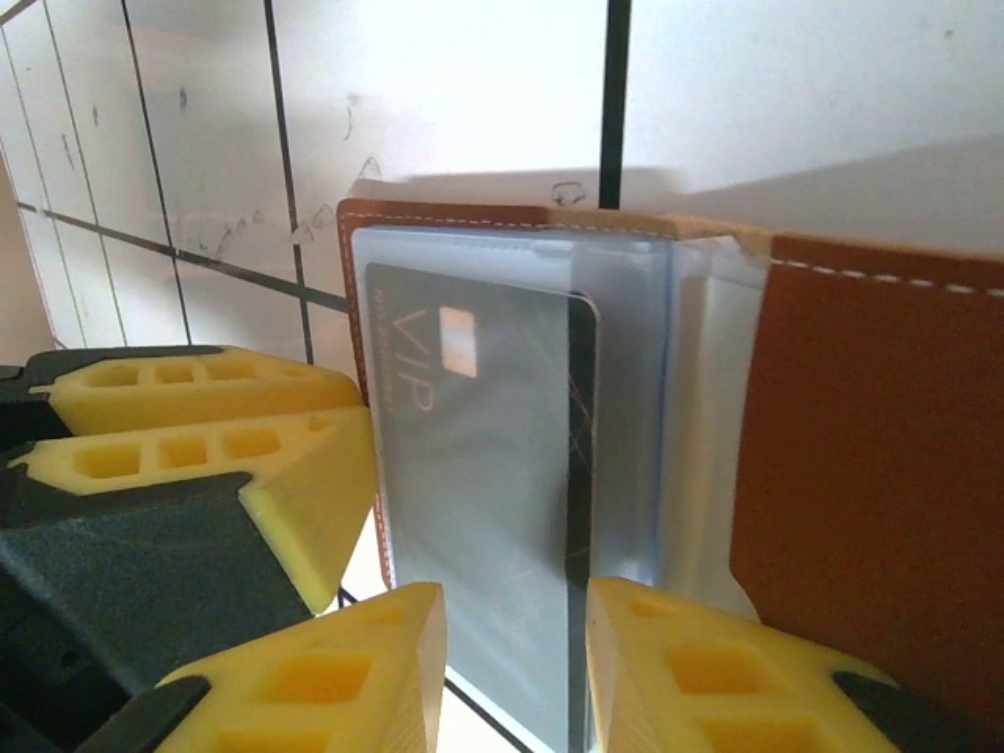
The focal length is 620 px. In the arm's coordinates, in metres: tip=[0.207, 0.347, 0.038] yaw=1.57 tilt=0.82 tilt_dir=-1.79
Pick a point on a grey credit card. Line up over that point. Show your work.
Grey credit card: pixel (482, 367)
Spot straight below the gripper: (574, 573)
Error right in the image ≈ -0.018 m
Error up in the image ≈ 0.033 m
Image right, in the arm's axes = (cos(yaw), sin(yaw)) = (cos(1.57), sin(1.57)) = (0.001, 1.000)
Image up, in the arm's axes = (-sin(yaw), cos(yaw)) = (-1.000, 0.001)
Move = error right · image right + error up · image up = -0.018 · (0.001, 1.000) + 0.033 · (-1.000, 0.001) = (-0.033, -0.018) m
Goal = tip + move = (0.207, 0.347) + (-0.033, -0.018) = (0.174, 0.329) m
Distance to move = √((-0.033)² + (-0.018)²) = 0.038 m
Lined up already (within 0.02 m)? 0.038 ≥ 0.02, so no
